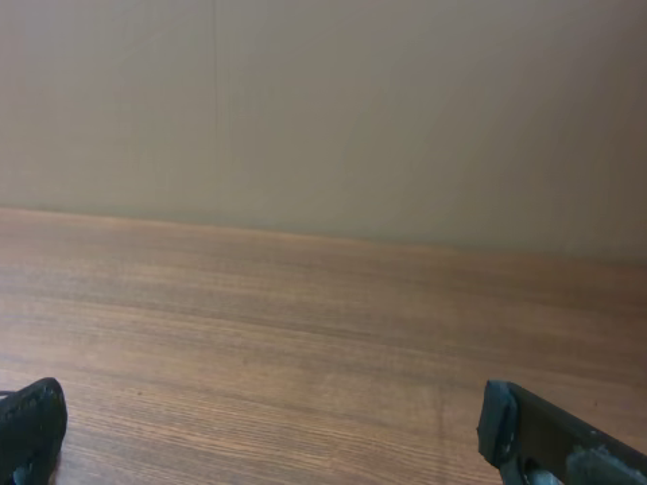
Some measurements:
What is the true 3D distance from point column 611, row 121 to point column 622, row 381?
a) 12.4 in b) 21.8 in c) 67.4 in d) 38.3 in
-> a
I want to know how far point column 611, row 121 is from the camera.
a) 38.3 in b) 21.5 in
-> b
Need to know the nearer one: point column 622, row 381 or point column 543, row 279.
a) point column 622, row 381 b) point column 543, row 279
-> a
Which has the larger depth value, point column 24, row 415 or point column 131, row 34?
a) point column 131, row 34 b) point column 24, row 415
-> a
